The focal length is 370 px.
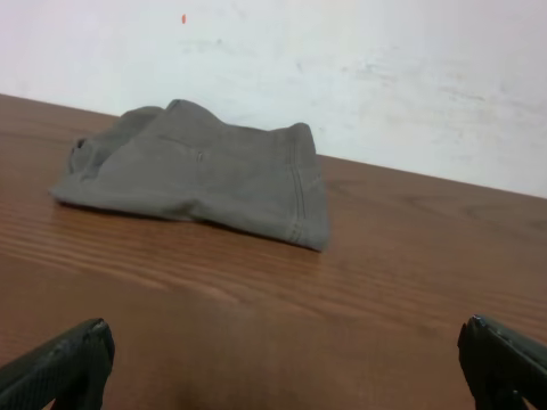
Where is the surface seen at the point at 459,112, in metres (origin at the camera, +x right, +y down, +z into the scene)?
(0.280, -0.140, 0.543)

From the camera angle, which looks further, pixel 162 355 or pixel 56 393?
pixel 162 355

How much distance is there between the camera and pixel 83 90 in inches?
23.39

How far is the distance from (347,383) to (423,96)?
1.411ft

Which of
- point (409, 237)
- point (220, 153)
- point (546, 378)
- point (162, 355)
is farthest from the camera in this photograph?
point (220, 153)

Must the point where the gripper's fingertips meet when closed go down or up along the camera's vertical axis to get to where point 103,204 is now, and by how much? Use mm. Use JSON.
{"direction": "up", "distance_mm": 35}

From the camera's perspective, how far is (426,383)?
0.916 feet

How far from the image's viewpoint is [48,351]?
0.074 meters

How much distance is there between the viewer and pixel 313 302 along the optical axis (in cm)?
33.3

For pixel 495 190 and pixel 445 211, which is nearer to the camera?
pixel 445 211

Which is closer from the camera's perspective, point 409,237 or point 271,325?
point 271,325

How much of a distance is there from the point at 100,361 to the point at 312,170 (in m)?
0.402

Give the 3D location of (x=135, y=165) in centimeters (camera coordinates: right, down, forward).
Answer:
(-15.3, -4.4, 41.6)

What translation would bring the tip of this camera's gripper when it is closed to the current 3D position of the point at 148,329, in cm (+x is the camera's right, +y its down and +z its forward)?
(-9.7, 6.1, 18.8)

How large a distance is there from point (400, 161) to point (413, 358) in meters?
0.369

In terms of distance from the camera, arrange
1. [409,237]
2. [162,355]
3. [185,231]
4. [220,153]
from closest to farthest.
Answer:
[162,355] < [185,231] < [409,237] < [220,153]

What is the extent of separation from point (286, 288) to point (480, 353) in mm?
264

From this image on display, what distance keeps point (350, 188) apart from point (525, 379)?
46.8cm

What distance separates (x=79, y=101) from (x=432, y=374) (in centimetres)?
62.1

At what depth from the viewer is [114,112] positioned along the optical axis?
1.994 ft

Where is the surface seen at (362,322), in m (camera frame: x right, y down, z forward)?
(0.079, 0.104, 0.322)

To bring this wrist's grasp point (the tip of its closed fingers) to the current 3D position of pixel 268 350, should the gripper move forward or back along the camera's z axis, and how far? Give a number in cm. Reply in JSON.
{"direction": "forward", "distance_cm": 18.9}

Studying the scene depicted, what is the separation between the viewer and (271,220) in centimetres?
38.5

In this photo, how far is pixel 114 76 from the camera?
0.577 m

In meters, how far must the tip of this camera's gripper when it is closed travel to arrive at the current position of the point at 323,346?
0.218

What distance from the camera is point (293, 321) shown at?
1.022ft

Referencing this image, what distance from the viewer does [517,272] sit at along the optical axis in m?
0.418
